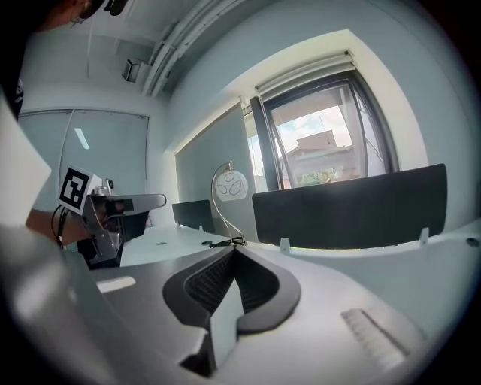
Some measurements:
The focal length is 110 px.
Estimate depth: the round white shade.
1: 30.0 inches 2: 15.9 inches 3: 8.5 inches

2

How wide is the round white shade from the gripper's point of view?
1: 4.9 inches 2: 8.3 inches

1

